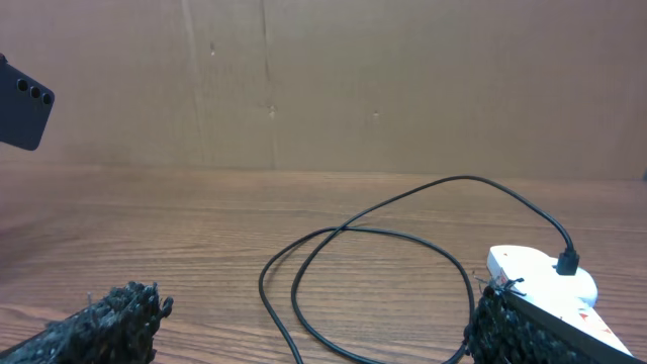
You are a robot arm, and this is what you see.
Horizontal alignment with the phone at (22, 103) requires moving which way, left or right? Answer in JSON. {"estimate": "left"}
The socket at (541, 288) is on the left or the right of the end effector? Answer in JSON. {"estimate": "right"}
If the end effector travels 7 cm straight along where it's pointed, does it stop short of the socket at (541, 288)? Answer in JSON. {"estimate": true}
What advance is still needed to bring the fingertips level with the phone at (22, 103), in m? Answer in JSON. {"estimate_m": 0.263}
